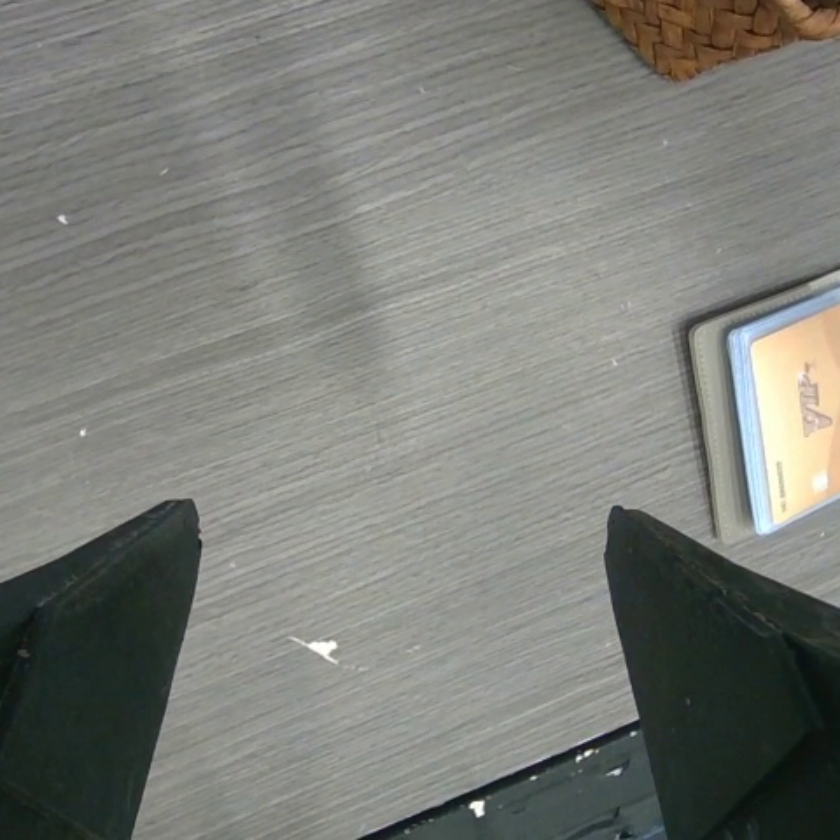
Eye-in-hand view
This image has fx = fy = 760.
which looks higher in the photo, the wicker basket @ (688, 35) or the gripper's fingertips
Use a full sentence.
In the photo, the wicker basket @ (688, 35) appears higher than the gripper's fingertips.

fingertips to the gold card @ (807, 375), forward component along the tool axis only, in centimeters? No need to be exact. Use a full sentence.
Measured along the approach axis, the fingertips are short of the gold card @ (807, 375) by 14 cm.

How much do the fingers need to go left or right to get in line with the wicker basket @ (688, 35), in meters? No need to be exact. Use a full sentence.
The TCP must translate sideways to align with the wicker basket @ (688, 35), by 0.09 m right.

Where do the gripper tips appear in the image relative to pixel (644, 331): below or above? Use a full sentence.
In the image, the gripper tips are below pixel (644, 331).

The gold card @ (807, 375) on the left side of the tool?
No.

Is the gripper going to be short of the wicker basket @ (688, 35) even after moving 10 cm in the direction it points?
Yes.

